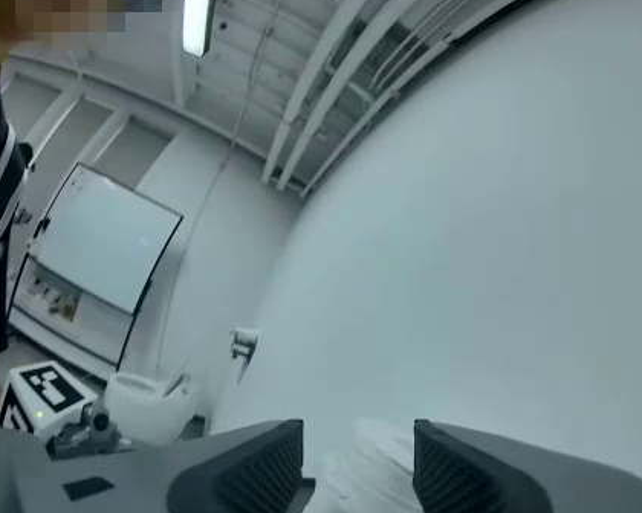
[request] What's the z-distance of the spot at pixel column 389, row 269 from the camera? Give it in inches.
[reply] 14.2
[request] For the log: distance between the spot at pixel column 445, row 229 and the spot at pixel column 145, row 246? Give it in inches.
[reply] 70.1
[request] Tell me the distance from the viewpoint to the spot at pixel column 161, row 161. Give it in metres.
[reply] 1.927
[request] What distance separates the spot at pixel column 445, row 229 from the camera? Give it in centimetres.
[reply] 28.9
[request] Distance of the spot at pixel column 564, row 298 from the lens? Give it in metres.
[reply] 0.116
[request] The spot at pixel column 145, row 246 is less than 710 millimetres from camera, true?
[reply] nope
